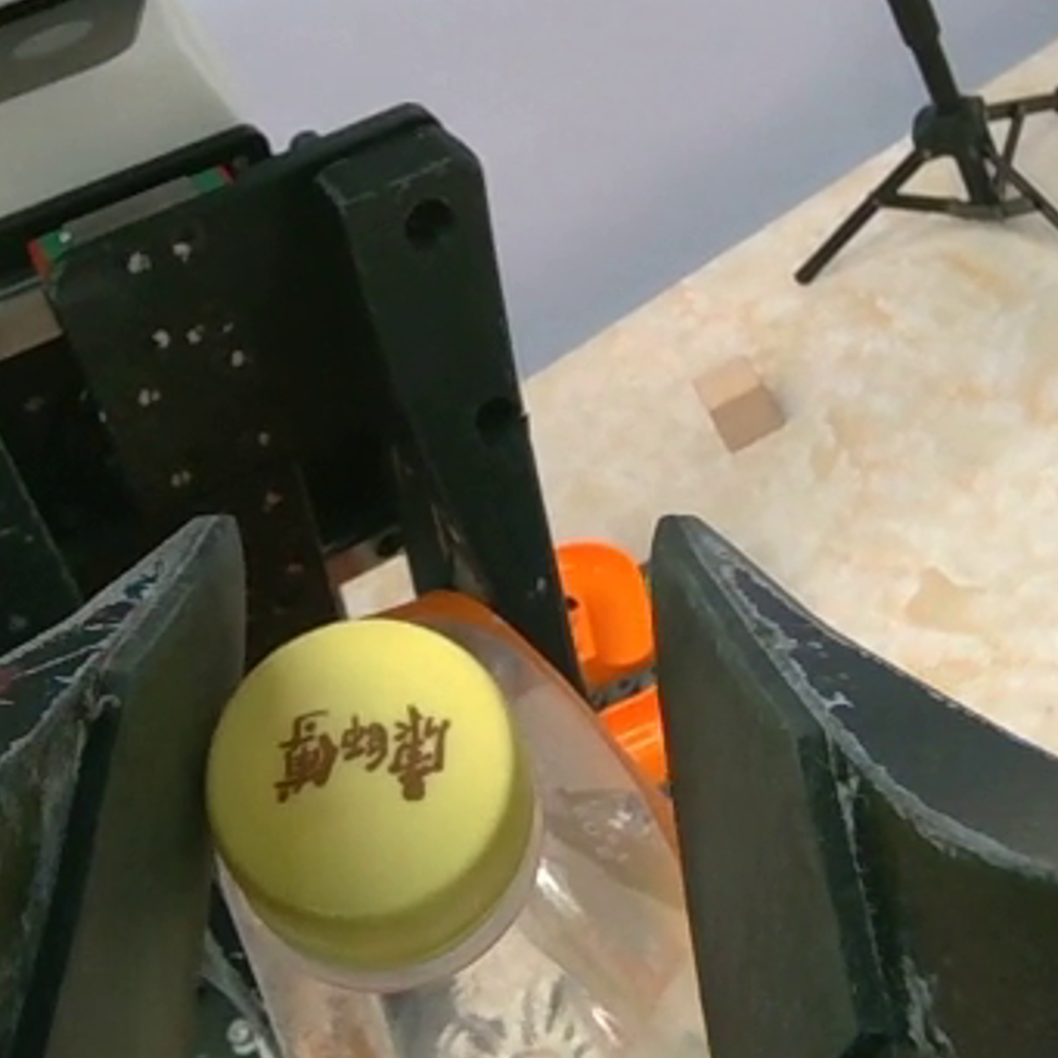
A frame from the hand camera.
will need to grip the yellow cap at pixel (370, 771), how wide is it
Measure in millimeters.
26 millimetres
